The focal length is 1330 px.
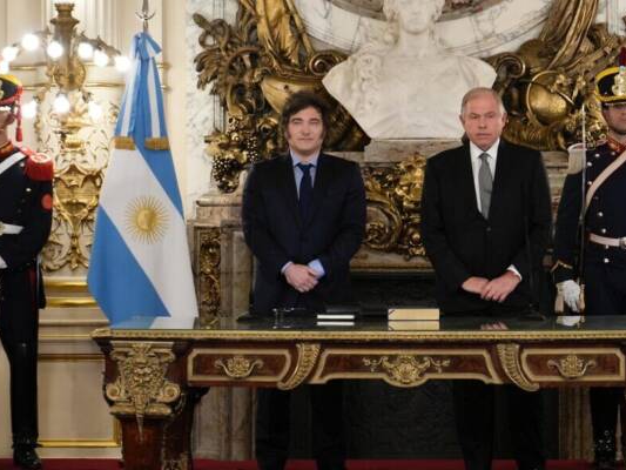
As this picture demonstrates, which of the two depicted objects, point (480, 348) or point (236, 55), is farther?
point (236, 55)

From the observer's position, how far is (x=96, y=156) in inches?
247

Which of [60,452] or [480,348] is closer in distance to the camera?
[480,348]

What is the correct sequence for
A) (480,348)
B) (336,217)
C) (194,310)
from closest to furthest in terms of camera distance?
(480,348) < (336,217) < (194,310)

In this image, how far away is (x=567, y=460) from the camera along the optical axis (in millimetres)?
6116

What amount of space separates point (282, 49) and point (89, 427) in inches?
79.3

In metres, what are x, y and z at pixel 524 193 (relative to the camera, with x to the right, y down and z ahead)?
(0.77, -0.15, 4.83)

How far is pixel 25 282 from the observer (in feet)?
18.9

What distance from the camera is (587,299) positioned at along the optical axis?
522 centimetres

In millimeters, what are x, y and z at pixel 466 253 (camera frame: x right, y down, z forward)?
(564, 67, 4844)

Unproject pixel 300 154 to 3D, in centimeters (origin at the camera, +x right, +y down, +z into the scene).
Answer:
(-5, -31, 505)

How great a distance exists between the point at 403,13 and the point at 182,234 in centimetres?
149

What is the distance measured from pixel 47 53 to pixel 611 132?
8.38 feet

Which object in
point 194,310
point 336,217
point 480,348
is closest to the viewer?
point 480,348

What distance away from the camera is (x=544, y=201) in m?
4.83

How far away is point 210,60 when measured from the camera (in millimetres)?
6447

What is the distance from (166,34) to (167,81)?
0.23 metres

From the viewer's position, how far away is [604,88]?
5226 millimetres

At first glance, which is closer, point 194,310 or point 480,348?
point 480,348

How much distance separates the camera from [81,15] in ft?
20.6

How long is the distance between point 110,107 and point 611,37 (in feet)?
7.89

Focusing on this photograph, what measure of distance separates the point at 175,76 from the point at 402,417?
1992mm

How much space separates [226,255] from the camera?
20.5 ft
